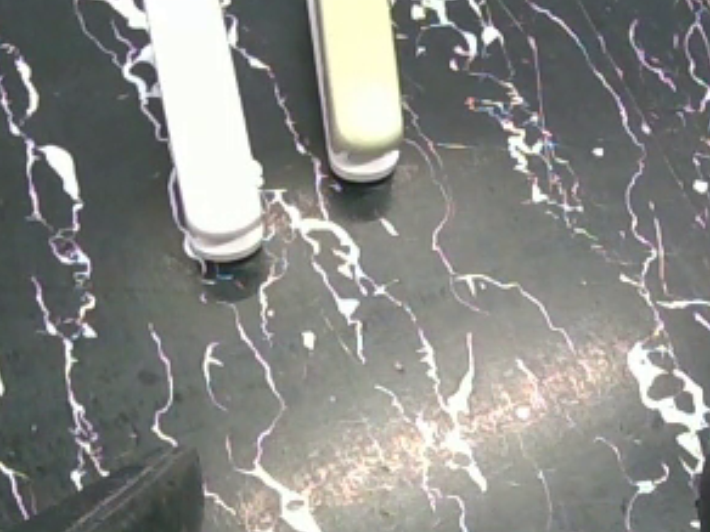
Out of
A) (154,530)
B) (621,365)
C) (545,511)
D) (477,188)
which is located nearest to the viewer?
(154,530)

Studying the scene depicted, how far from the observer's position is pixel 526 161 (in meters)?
0.420

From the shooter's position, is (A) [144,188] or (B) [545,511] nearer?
(B) [545,511]

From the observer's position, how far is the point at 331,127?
15.05 inches

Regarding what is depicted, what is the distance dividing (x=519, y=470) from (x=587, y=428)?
0.110ft

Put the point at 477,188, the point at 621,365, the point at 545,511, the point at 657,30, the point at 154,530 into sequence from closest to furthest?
the point at 154,530 < the point at 545,511 < the point at 621,365 < the point at 477,188 < the point at 657,30

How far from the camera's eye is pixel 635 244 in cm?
40.8

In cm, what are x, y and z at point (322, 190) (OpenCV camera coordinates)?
(-1.3, -3.1, 40.8)

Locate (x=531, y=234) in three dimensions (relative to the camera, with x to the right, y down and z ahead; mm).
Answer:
(76, -13, 406)

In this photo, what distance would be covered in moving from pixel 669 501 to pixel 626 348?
66 millimetres

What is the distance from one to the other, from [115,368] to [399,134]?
142 millimetres

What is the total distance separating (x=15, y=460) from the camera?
36.0 centimetres

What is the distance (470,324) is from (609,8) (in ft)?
0.574

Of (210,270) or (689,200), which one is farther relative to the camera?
(689,200)

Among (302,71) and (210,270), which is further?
(302,71)

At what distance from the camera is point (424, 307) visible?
1.284 ft

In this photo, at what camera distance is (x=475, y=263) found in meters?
0.400

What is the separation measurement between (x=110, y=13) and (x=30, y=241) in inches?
4.32

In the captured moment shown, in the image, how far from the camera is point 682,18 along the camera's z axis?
454 mm

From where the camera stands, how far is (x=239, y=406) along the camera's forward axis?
14.63 inches

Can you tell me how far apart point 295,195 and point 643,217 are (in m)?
0.151

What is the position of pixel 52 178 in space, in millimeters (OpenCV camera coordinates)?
(-121, -34, 403)

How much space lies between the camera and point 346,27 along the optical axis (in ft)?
1.263
